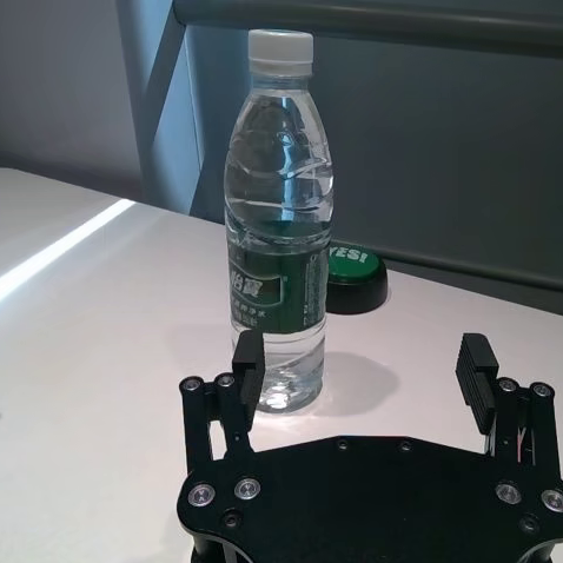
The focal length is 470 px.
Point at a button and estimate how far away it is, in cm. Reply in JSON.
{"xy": [353, 277], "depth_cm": 41.1}
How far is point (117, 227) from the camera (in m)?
0.544
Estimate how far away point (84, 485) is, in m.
0.257
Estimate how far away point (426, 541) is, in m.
0.093
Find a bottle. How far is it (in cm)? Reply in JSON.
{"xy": [278, 234], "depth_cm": 24.4}
